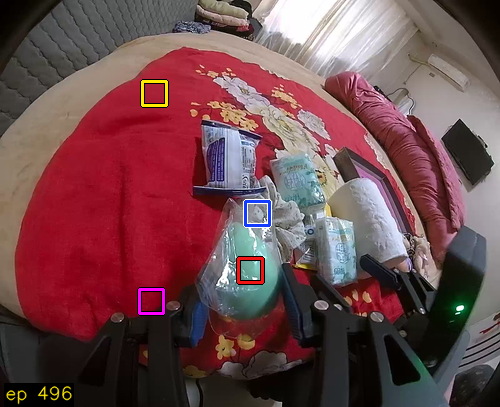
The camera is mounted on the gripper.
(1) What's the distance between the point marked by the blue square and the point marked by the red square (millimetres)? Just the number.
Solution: 42
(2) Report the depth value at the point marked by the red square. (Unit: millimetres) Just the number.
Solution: 99
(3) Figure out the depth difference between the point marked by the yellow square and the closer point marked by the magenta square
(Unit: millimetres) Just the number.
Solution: 112
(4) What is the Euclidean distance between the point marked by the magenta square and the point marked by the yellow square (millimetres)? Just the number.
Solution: 295
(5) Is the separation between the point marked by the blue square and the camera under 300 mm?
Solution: yes
